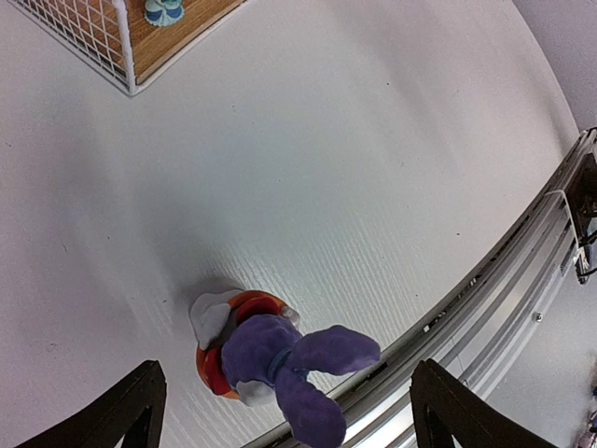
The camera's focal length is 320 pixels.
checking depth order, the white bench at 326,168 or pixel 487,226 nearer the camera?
The white bench at 326,168 is the nearer one.
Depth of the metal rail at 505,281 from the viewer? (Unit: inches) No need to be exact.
Close to 10 inches.
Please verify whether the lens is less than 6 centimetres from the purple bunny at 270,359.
no
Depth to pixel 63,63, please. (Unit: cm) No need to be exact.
16 centimetres from the camera.
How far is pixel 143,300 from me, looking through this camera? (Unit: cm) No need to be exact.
Looks like 16 centimetres.
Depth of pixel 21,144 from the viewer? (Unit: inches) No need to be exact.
6 inches.
